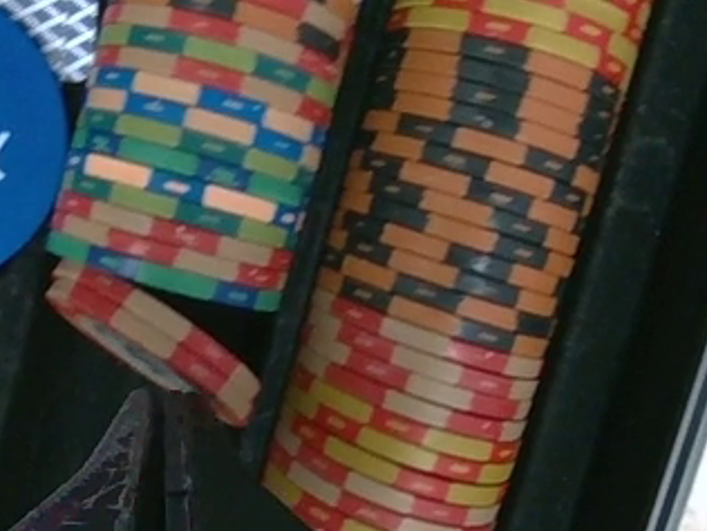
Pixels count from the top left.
(1) The surface at column 589, row 325 is how far from the surface at column 517, row 238? Answer in inches. Reply in plain English.
Solution: I'd say 1.0 inches.
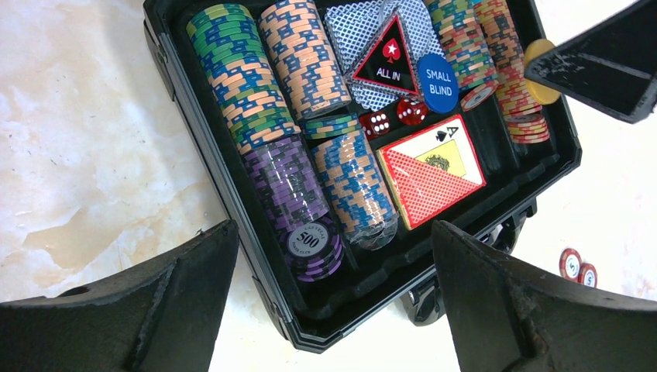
(2) The surface at column 241, row 29 is how far from the surface at column 103, row 122? Answer in inches. Reply in plain English.
Solution: I'd say 3.8 inches.
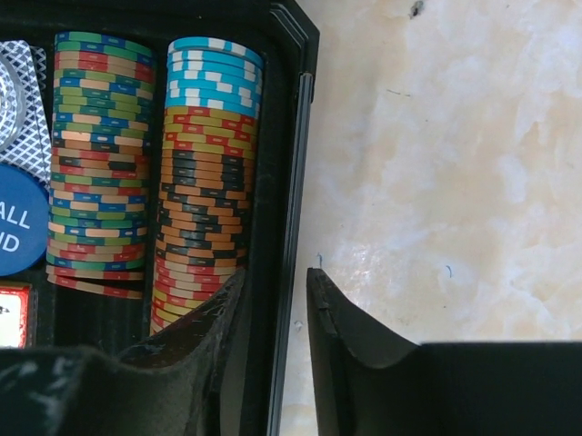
(3) The surface at column 105, row 290 is how far from the surface at column 524, row 111? Answer in inches. Reply in plain English.
Solution: I'd say 8.4 inches.
